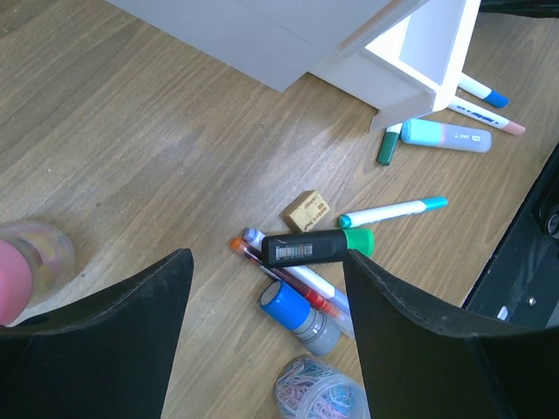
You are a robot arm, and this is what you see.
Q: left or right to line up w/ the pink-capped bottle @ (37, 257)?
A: left
